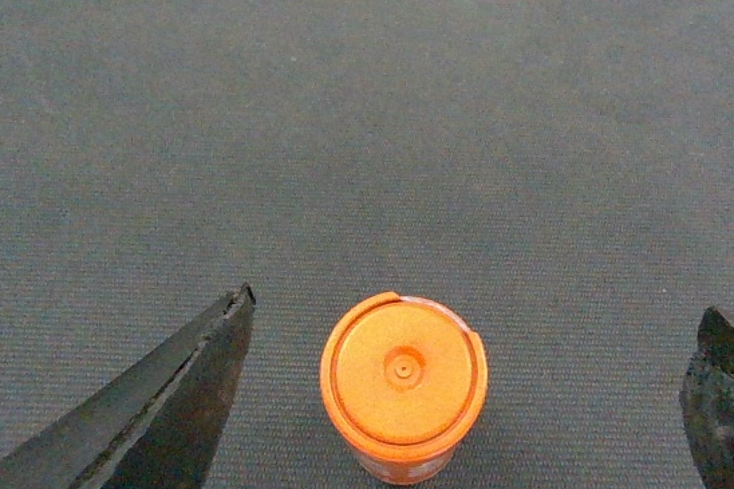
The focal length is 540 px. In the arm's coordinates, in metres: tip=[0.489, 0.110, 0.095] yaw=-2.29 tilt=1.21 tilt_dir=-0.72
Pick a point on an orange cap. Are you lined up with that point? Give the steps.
Orange cap: at (405, 387)
Spot straight below the gripper: (443, 397)
Gap right in the image ≈ -0.010 m
Gap up in the image ≈ 0.002 m
Image right, in the arm's axes = (cos(yaw), sin(yaw)) = (cos(-2.29), sin(-2.29)) = (-0.659, -0.752)
Image up, in the arm's axes = (-sin(yaw), cos(yaw)) = (0.752, -0.659)
Move = gap right × image right + gap up × image up = -0.010 × (-0.659, -0.752) + 0.002 × (0.752, -0.659) = (0.008, 0.006) m
New position = tip + move = (0.489, 0.110) + (0.008, 0.006) = (0.497, 0.116) m
Length of the move = √(0.008² + 0.006²) = 0.010 m
Lined up (within 0.02 m)? 0.010 < 0.02, so yes
